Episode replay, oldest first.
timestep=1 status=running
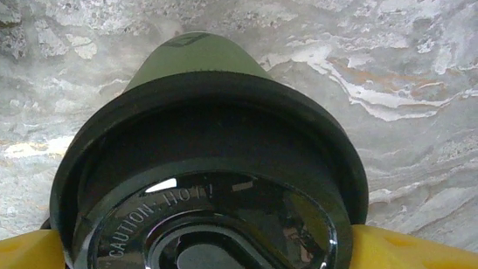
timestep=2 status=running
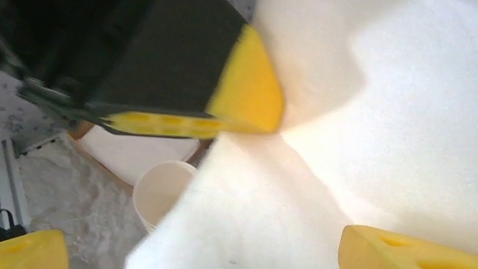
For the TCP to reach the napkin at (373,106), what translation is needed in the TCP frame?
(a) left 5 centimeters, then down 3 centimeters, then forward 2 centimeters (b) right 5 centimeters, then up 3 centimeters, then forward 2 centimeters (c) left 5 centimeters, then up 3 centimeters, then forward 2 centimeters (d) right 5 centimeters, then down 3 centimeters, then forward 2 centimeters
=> (b)
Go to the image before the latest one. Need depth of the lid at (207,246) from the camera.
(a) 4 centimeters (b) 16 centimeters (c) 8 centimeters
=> (c)
